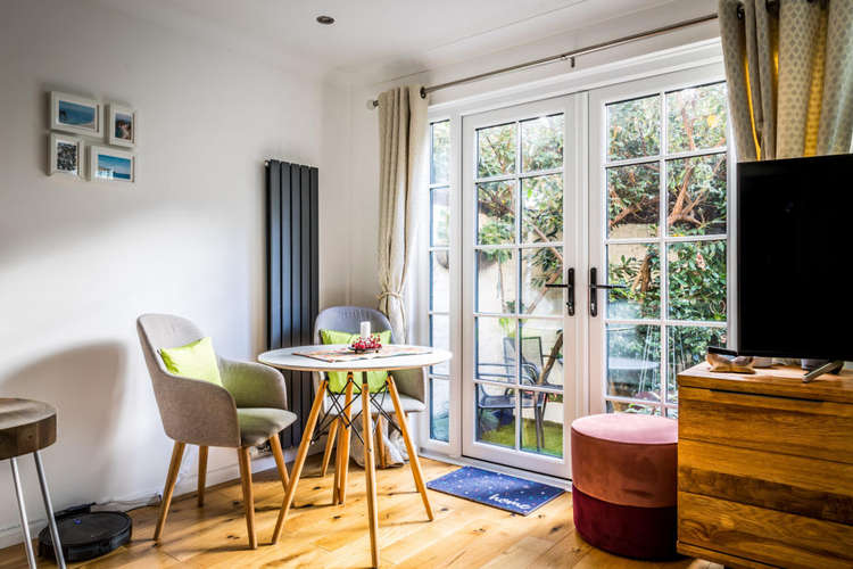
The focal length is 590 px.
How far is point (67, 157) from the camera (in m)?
2.562
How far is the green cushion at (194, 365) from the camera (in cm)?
264.8
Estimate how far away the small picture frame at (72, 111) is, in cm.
259.4
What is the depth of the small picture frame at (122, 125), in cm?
274.6
